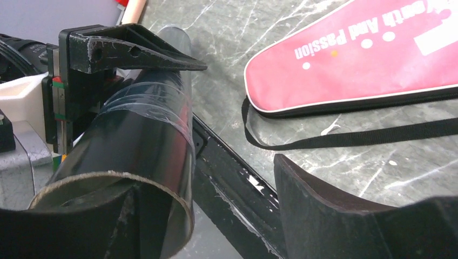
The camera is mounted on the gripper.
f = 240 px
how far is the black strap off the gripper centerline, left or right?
Right by 238 millimetres.
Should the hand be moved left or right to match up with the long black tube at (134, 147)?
Left.
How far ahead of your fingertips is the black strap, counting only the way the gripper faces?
89 millimetres.
